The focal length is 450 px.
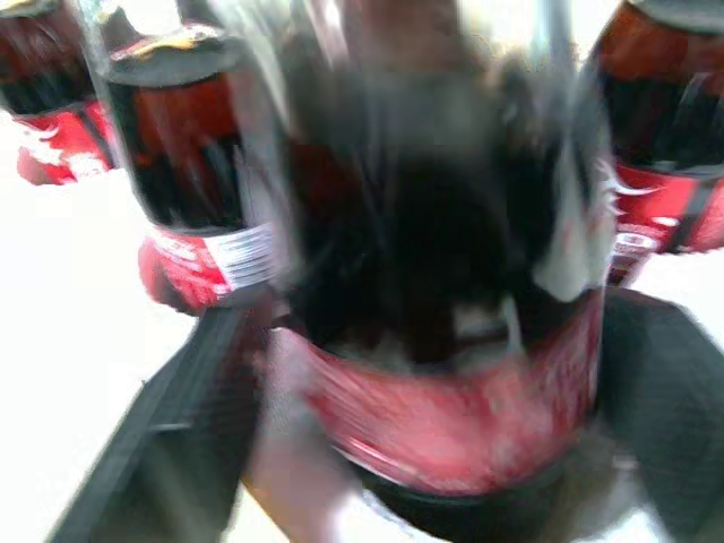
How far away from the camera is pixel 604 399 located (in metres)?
0.073

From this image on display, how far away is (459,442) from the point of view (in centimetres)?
6.9

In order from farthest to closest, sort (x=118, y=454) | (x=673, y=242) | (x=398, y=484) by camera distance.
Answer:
(x=673, y=242) → (x=398, y=484) → (x=118, y=454)

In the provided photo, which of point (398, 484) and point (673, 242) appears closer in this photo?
point (398, 484)

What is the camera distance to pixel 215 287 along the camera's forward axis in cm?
11.7

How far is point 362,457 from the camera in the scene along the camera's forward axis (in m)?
0.082

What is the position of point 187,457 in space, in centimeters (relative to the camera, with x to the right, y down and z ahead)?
(-2.3, 2.5, 6.0)

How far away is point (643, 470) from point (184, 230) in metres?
0.104

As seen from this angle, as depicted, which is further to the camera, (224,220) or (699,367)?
(224,220)

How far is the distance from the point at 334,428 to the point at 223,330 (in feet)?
0.093

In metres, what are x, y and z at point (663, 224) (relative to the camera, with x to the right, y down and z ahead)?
(0.083, -0.012, 0.119)

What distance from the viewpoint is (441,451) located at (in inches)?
2.78

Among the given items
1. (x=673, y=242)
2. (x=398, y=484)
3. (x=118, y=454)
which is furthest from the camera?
(x=673, y=242)

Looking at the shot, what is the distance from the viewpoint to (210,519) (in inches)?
2.63

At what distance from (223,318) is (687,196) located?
0.120 metres

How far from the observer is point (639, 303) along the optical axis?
7.0 centimetres

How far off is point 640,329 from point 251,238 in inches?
3.03

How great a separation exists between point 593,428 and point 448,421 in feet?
0.090

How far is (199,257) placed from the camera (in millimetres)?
113

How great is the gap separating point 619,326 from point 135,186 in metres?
0.110

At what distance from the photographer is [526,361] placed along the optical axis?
6.5 centimetres

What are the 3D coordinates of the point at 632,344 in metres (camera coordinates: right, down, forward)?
(0.043, 0.012, 0.069)
